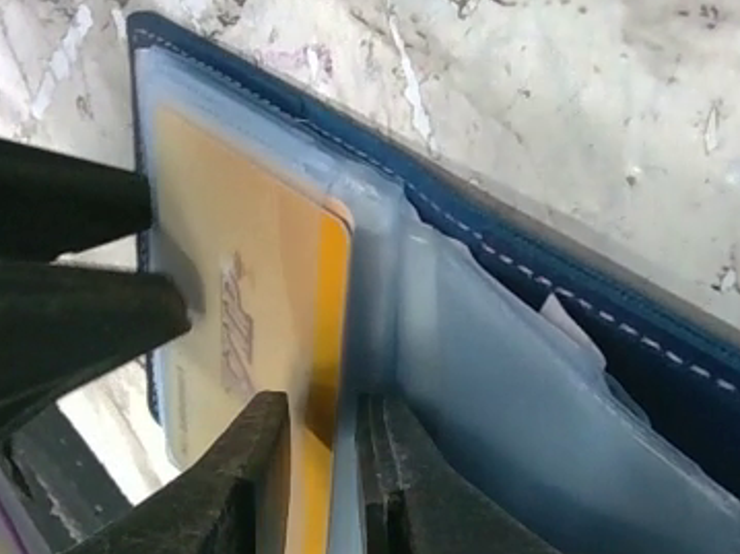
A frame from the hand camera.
Query: The spot at pixel <9, 468> is how far from the camera in cm?
Result: 43.7
Query: Could you figure out which of the spot at pixel <114, 396> and the spot at pixel <89, 256> is farther away?
Result: spot at pixel <114, 396>
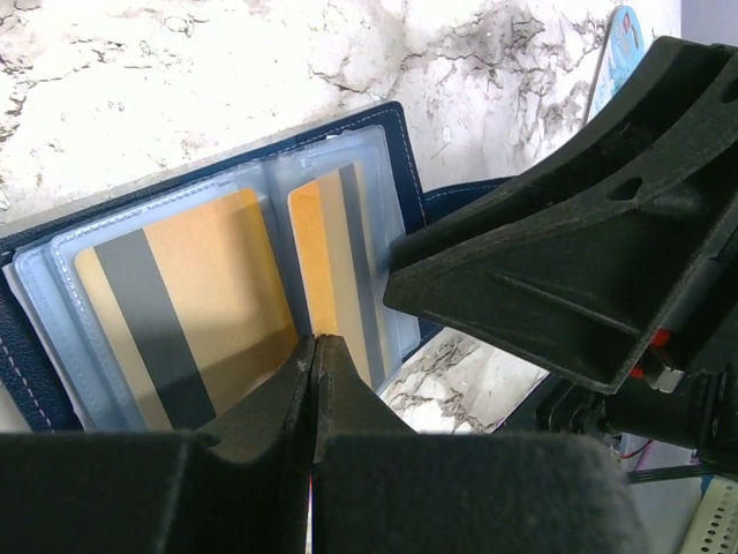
Query: The spot at pixel <125, 104> is how far from the camera in cm?
Result: 12.9
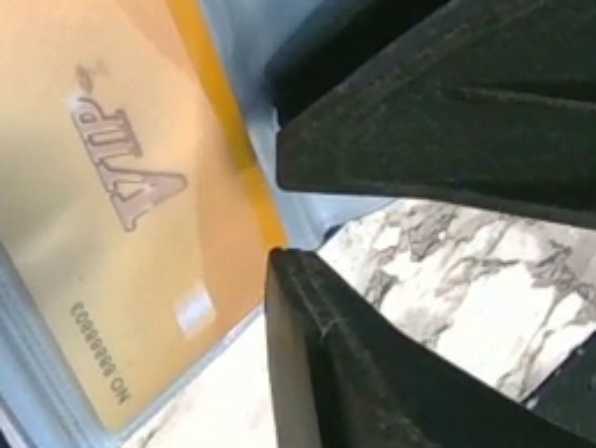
Query: The spot at pixel <390, 212> is how far from the camera in cm?
Result: 25.2
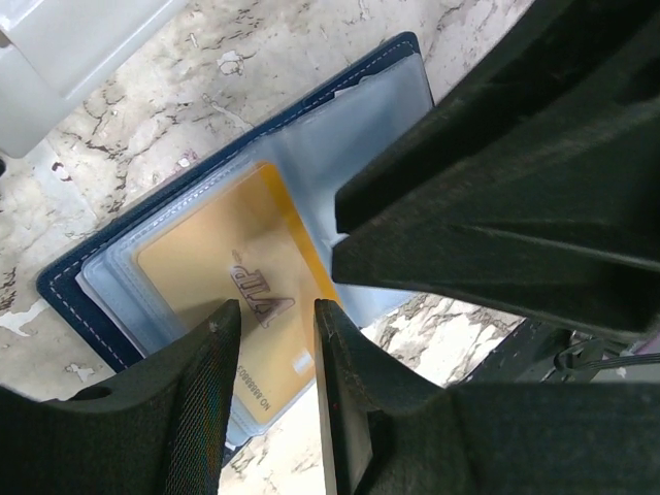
Query: The spot at pixel <553, 89> is how far from the camera in cm?
Result: 11.5
